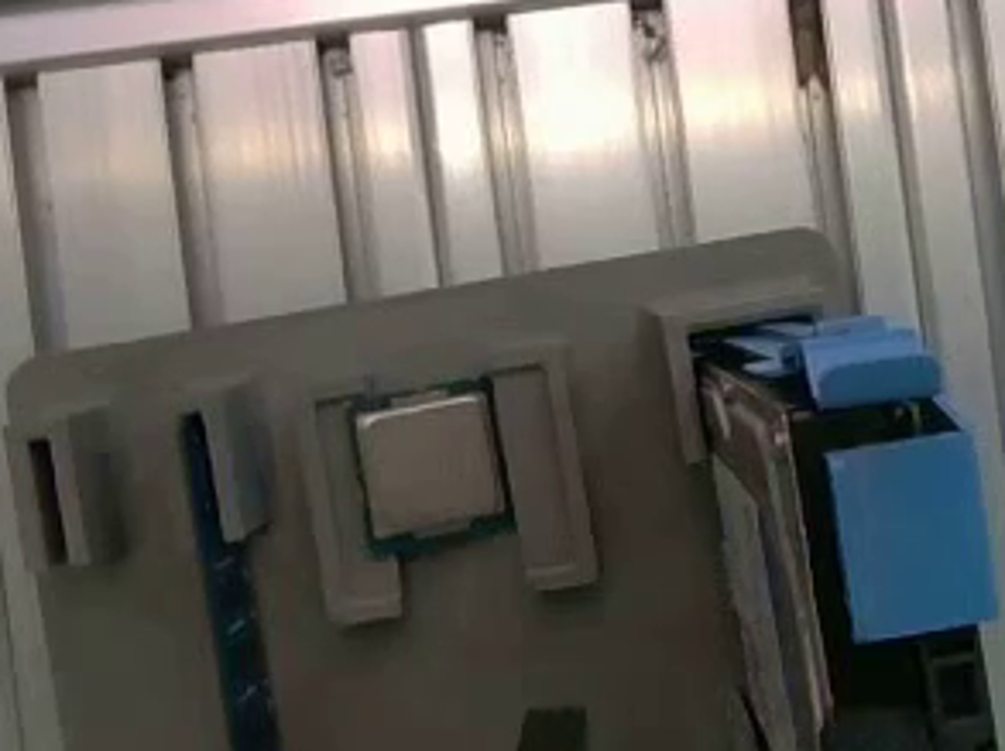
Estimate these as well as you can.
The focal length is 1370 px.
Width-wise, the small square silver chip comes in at 32 millimetres.
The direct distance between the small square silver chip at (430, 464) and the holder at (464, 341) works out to 31 millimetres.
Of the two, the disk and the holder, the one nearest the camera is the disk.
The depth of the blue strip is 312 millimetres.
